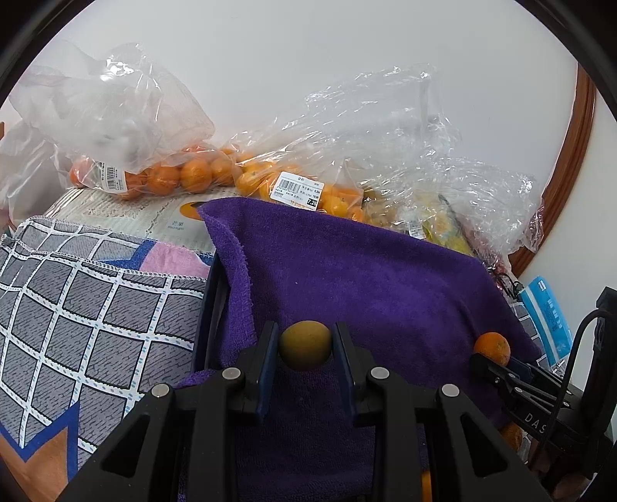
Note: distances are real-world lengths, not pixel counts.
1. I'm wondering how far the point at (x=436, y=178) is from the point at (x=146, y=160).
About 340 mm apart.
2. Give the depth of the point at (x=505, y=261) relative to the camera.
333 mm, roughly.
3. Looking at this photo, what's the depth of the point at (x=436, y=178)?
I'd estimate 281 mm.
4. What's nearer the camera in this picture, the point at (x=146, y=160) or the point at (x=438, y=120)?
The closer one is the point at (x=146, y=160).
5. What's the 3D distance the point at (x=505, y=261) to the point at (x=243, y=98)?
~525 mm
6. The point at (x=243, y=98) and the point at (x=434, y=323): which one is nearer to the camera?
The point at (x=434, y=323) is closer.
